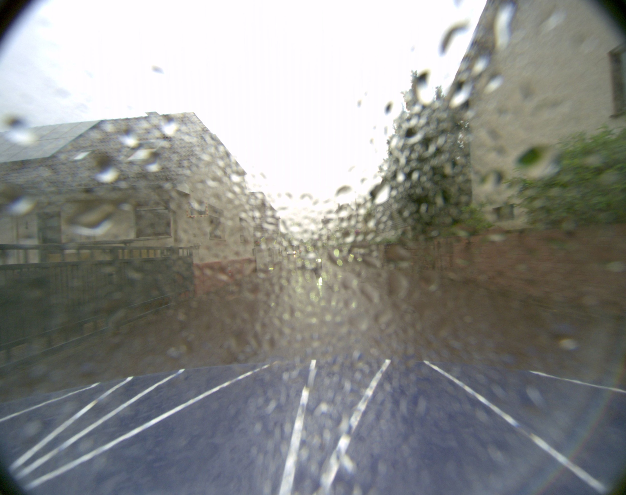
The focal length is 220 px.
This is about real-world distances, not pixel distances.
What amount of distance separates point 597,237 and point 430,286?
13.5ft

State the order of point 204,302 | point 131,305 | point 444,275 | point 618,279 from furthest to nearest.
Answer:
point 444,275 > point 204,302 > point 131,305 > point 618,279

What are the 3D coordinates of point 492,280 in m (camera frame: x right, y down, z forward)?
(4.59, 0.78, 5.65)

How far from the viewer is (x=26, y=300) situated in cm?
303

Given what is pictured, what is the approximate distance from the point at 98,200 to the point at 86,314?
504cm

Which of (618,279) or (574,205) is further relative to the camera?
(574,205)

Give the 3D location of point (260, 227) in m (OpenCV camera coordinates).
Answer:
(-6.53, -2.73, 26.91)

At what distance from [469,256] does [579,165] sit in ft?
10.0

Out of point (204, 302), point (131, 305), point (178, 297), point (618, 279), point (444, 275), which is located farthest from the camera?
point (444, 275)

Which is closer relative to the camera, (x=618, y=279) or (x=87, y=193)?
(x=618, y=279)

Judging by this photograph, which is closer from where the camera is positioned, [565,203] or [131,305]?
[565,203]

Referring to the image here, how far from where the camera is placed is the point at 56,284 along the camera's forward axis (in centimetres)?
341

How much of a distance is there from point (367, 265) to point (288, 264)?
925 centimetres

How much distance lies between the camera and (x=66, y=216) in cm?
737

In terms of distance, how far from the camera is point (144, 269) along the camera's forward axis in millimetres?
5106

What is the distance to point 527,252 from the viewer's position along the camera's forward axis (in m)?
4.64

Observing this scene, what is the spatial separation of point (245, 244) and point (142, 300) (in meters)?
7.87

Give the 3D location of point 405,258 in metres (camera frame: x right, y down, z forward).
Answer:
(4.46, 0.39, 10.76)

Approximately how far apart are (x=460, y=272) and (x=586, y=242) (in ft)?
10.7

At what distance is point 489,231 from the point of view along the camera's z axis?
272 inches

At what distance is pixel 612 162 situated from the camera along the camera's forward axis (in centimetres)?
321

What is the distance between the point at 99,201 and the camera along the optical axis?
7.17 m

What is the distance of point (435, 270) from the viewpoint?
8.17 m
